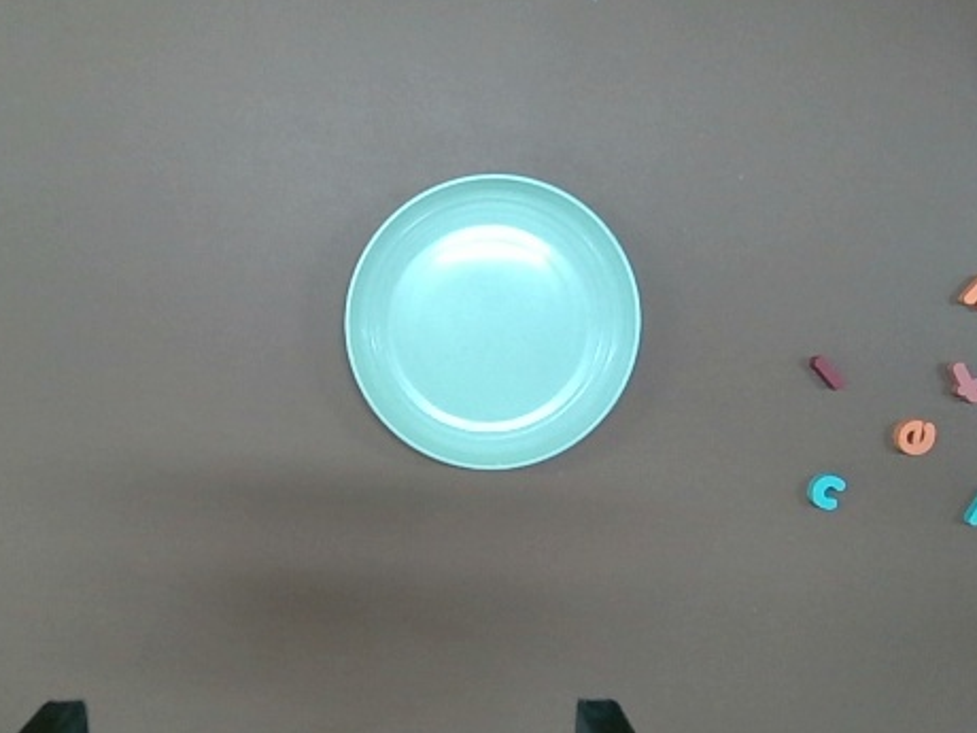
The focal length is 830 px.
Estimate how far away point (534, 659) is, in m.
0.608
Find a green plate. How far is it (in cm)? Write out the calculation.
Pixel: (491, 324)
Edges: (345, 321), (640, 321)
Span in pixels = 640 − 345 = 295 px
Physical span ≈ 19.8 cm
Depth = focal length × physical span / span in pixels = 830 × 19.8 / 295 = 55.7 cm
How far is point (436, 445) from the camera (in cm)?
56.9
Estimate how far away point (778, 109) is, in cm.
55.6
